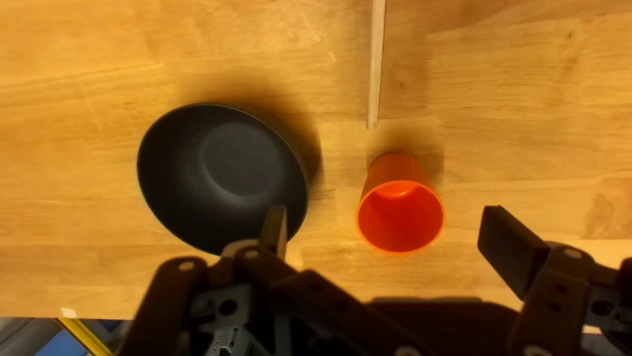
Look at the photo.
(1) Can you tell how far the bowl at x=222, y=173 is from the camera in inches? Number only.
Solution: 16.4
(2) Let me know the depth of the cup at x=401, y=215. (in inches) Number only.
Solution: 14.8
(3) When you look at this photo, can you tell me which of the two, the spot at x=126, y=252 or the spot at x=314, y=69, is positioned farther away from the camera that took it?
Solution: spot at x=126, y=252
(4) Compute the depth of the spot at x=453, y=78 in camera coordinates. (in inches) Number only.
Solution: 13.3
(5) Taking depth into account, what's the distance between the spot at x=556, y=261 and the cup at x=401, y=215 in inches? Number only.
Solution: 10.4
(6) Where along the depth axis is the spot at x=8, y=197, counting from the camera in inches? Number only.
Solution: 19.0
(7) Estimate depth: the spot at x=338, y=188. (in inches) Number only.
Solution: 16.1
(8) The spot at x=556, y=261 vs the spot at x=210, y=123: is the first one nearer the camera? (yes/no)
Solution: yes
